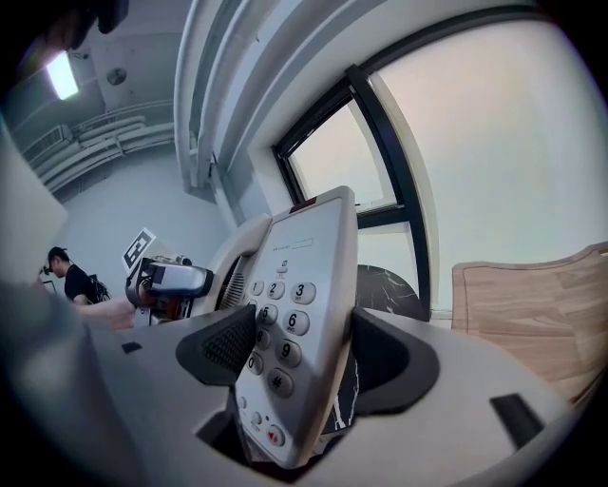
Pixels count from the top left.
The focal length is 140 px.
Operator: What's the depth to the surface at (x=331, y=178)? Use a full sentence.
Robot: The z-distance from the camera to the surface at (x=331, y=178) is 106.0 cm.
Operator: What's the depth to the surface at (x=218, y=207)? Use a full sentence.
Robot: The z-distance from the camera to the surface at (x=218, y=207) is 182.2 cm.
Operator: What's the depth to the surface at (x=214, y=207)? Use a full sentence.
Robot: The z-distance from the camera to the surface at (x=214, y=207) is 179.4 cm.
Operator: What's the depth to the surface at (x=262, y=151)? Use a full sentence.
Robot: The z-distance from the camera to the surface at (x=262, y=151) is 117.7 cm.
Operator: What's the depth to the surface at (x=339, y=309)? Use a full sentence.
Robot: The z-distance from the camera to the surface at (x=339, y=309) is 7.1 cm.
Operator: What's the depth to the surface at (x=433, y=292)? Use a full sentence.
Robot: The z-distance from the camera to the surface at (x=433, y=292) is 77.1 cm.
